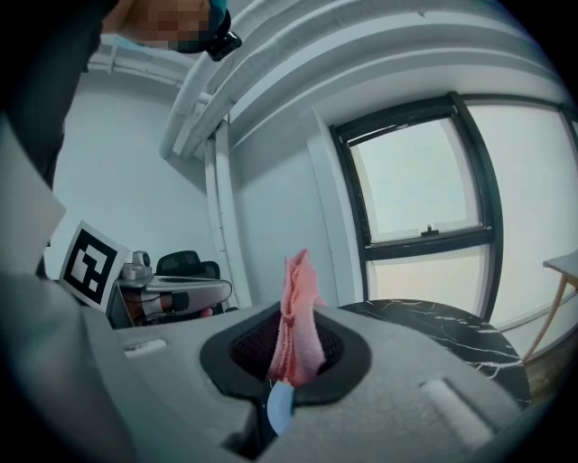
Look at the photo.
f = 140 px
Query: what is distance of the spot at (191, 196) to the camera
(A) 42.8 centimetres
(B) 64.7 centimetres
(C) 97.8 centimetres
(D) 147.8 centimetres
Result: (C) 97.8 centimetres
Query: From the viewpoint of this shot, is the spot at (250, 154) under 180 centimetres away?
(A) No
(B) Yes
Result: (B) Yes
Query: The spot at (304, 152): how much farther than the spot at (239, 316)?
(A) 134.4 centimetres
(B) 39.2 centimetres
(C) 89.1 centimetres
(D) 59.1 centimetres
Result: (D) 59.1 centimetres
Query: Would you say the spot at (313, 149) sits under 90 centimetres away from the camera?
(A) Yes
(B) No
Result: (A) Yes
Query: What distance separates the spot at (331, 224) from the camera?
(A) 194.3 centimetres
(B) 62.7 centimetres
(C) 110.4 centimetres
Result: (B) 62.7 centimetres
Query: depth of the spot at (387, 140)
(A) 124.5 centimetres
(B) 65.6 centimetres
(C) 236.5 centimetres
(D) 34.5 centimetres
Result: (B) 65.6 centimetres
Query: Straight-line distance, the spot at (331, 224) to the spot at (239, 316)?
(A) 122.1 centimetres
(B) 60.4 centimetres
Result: (B) 60.4 centimetres
